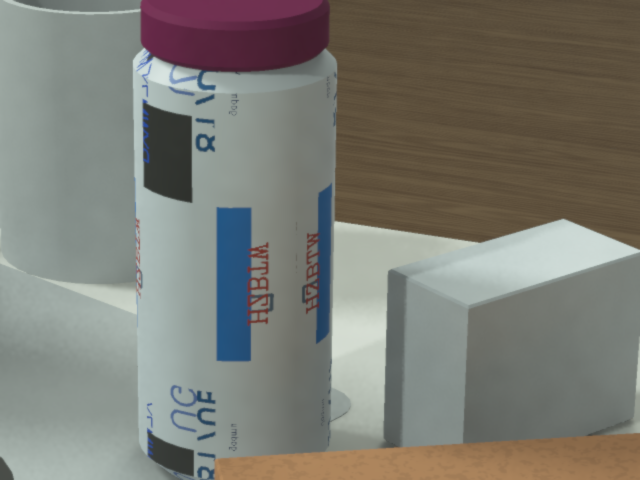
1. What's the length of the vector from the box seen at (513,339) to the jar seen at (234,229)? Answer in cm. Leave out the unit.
10.0
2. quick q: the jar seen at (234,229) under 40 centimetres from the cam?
Nope.
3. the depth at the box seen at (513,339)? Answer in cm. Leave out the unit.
70.5
